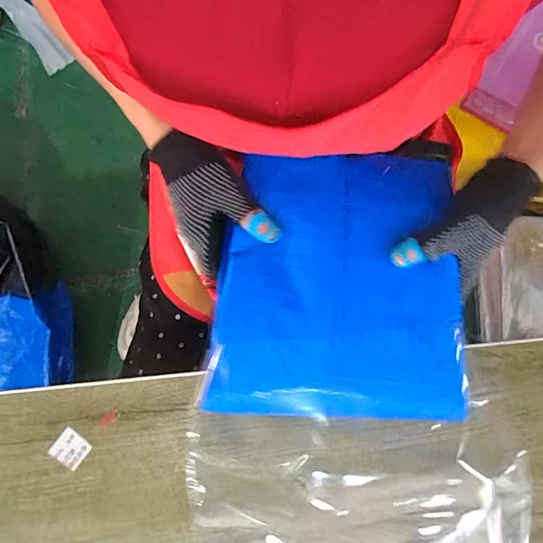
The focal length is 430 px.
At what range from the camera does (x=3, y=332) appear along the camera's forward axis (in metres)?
0.766

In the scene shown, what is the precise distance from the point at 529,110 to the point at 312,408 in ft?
0.983

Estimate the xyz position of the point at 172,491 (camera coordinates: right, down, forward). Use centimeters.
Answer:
(-8.8, 19.5, 38.0)

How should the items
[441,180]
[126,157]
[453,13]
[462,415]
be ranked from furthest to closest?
[126,157] → [441,180] → [462,415] → [453,13]

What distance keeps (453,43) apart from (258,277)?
20.3 cm

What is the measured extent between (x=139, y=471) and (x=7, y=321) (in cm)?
52.7

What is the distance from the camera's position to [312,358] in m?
0.324

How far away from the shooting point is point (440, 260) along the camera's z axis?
344mm

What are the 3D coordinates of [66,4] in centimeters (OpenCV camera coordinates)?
(-11.3, -14.7, 23.6)

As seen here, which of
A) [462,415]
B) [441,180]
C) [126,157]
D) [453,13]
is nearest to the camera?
[453,13]

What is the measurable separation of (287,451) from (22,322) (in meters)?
0.590

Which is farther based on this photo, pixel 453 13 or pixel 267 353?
pixel 267 353

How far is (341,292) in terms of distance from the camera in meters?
0.331

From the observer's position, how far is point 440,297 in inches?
13.34

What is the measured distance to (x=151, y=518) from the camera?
376mm

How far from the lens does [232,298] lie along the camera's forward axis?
0.343 metres

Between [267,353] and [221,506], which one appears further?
[221,506]

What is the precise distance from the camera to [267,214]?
0.359 meters

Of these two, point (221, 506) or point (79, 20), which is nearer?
point (79, 20)

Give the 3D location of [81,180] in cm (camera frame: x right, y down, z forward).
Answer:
(-43.2, -20.6, 97.7)

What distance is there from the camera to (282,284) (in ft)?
1.116

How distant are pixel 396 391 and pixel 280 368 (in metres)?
0.089

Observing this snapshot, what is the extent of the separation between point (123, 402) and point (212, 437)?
88 mm
